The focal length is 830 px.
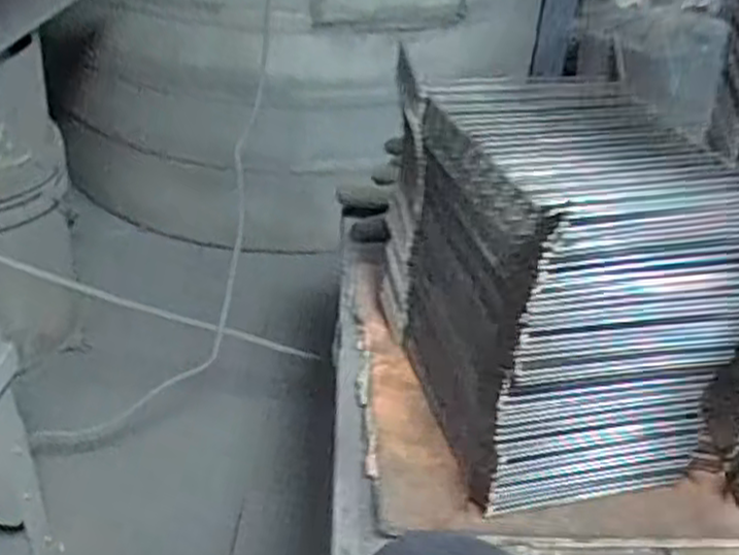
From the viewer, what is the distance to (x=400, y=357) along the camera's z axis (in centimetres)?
81.2

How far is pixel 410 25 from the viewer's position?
1563 millimetres

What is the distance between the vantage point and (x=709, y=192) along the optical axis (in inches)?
23.21

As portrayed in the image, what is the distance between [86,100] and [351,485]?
3.983 ft

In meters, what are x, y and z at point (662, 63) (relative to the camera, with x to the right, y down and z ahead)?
(0.618, -0.451, 1.726)

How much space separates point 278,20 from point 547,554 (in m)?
1.132

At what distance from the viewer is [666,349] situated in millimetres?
611

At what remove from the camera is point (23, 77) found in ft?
4.116

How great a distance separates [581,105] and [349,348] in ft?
1.075

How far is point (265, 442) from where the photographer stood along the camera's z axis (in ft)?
4.560

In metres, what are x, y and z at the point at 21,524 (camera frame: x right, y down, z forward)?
(-0.464, 0.329, 1.117)

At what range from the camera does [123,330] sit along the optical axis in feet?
4.808

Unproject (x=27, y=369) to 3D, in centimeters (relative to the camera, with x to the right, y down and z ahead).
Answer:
(-58.8, 15.9, 144.1)

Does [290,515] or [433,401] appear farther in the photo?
[290,515]

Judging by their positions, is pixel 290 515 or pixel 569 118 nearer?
pixel 569 118

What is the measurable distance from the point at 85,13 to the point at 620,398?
52.97 inches

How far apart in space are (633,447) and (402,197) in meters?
0.291

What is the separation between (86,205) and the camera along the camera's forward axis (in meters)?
1.818

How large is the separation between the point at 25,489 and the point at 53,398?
1.214 ft

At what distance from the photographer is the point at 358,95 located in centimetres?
156.0

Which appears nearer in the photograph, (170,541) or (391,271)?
(391,271)

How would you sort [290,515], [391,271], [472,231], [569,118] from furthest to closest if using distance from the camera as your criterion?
[290,515], [391,271], [569,118], [472,231]

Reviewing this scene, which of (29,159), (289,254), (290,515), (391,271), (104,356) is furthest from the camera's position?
(289,254)
